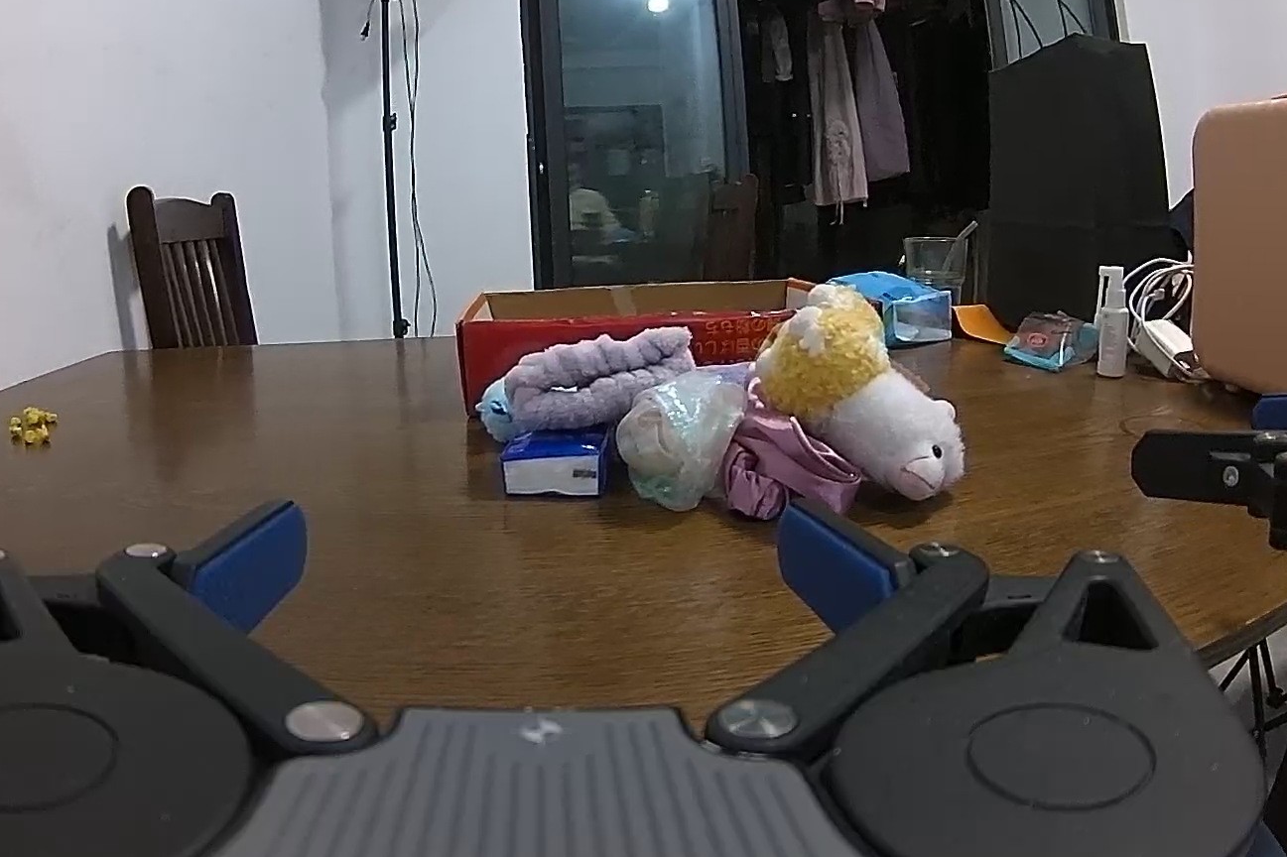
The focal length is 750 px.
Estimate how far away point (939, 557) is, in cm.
9.0
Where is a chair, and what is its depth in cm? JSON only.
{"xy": [189, 279], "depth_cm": 115.6}
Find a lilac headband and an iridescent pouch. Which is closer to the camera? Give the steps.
Lilac headband: pixel (596, 380), depth ≈ 39.8 cm
Iridescent pouch: pixel (676, 436), depth ≈ 35.0 cm
Depths: 35.0 < 39.8
Closer to the camera: iridescent pouch
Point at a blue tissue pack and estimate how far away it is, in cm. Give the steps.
Pixel: (557, 462)
Edges: (502, 468), (609, 463)
Span in pixels = sqrt((609 - 502)^2 + (468 - 463)^2) = 107 px
Physical span ≈ 5.7 cm
Distance = focal length * physical span / span in pixels = 750 * 5.7 / 107 = 40.0 cm
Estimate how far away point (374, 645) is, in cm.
24.8
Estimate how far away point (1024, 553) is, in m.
0.27
